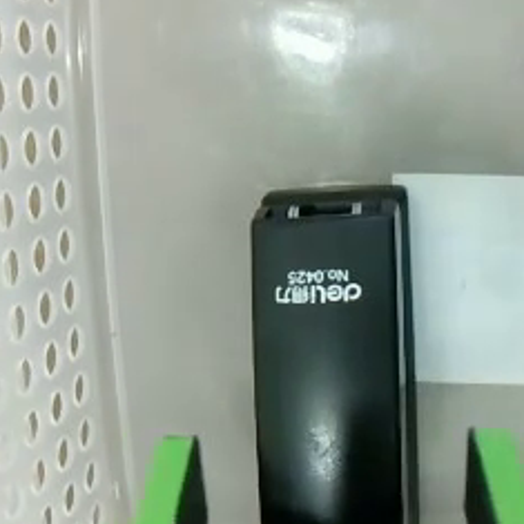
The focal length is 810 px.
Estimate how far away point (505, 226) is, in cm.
18.3
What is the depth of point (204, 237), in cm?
19.3
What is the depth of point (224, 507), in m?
0.207
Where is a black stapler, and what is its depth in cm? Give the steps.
Location: (328, 458)
Opposite edges: (256, 467), (414, 460)
Size in the image = sqrt((414 - 256)**2 + (467 - 460)**2) = 158 px
Actual size ~ 3.0 cm
Depth = focal length * actual size / size in the image = 810 * 3.0 / 158 = 15.4 cm
